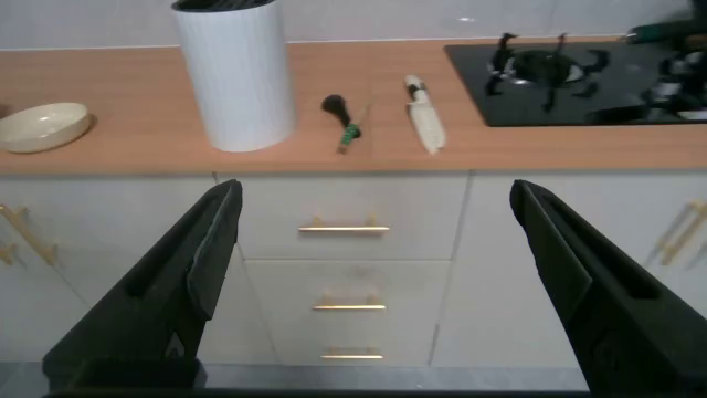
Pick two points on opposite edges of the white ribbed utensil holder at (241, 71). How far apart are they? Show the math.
True size ~ 12.9 cm
Edges: (190, 79), (288, 65)
Apparent size = sqrt((288 - 190)**2 + (79 - 65)**2) = 99 px
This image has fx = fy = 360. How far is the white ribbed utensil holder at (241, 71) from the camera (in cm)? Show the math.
Distance from the camera = focal length * true size / apparent size = 360 * 12.9 / 99 = 46.9 cm
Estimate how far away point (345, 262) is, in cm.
64.8
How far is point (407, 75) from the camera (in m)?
0.715
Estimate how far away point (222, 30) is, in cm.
41.2
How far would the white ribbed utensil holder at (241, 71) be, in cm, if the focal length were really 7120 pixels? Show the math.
Distance from the camera = focal length * true size / apparent size = 7120 * 12.9 / 99 = 927.8 cm
